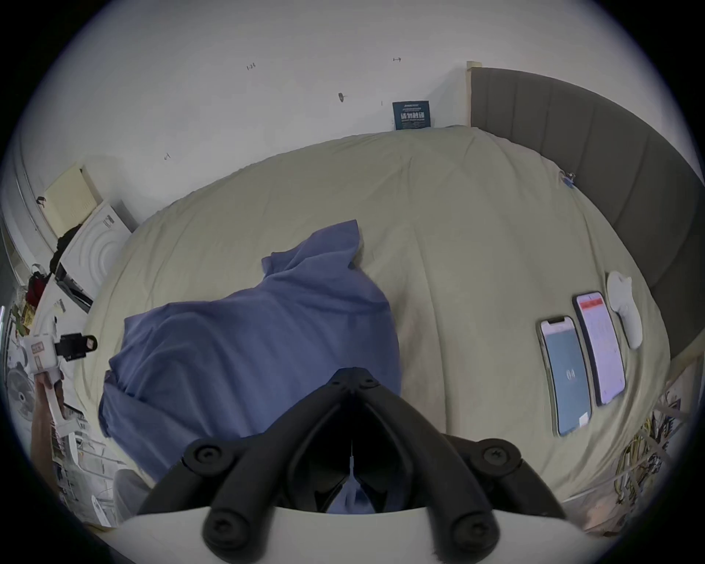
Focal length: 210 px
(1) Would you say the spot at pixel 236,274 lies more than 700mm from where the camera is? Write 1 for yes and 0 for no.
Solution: 0
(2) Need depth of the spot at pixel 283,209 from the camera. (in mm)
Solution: The spot at pixel 283,209 sits about 422mm away.
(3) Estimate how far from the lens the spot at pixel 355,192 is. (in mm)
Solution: It's roughly 403mm from the lens.
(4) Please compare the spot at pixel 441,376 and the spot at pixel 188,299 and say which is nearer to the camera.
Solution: It's the spot at pixel 441,376.
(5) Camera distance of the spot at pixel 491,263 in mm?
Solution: It's roughly 248mm from the lens.
